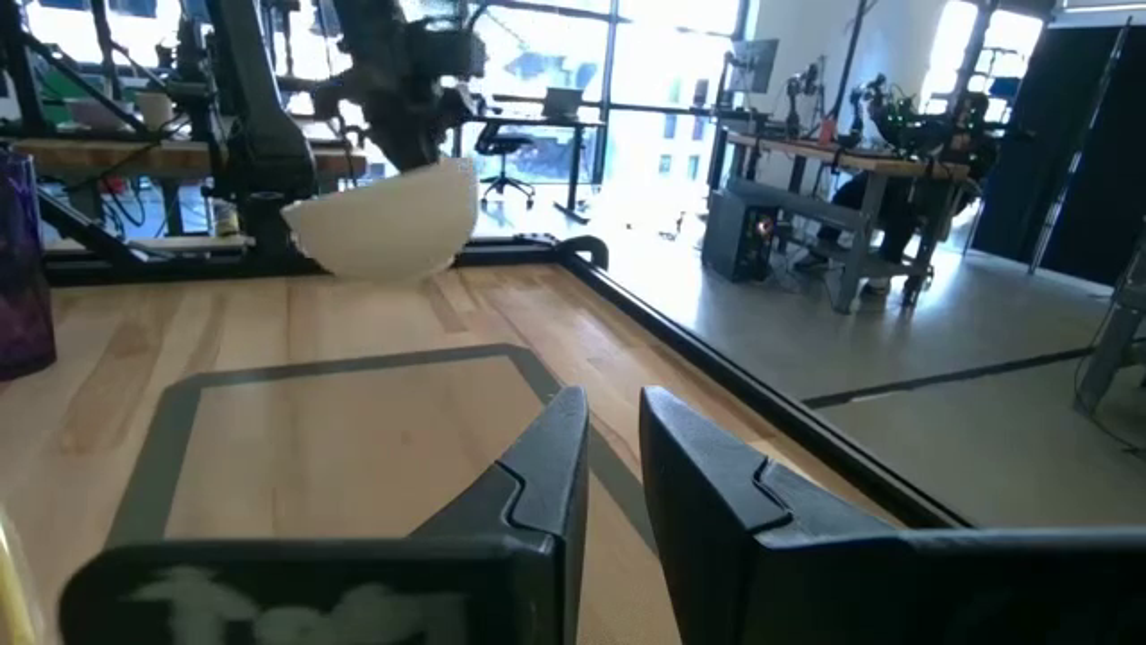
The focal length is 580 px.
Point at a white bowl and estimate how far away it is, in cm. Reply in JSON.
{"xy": [384, 232], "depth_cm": 39.4}
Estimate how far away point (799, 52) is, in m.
3.828
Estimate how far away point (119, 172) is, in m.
1.427
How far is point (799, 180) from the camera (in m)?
3.718
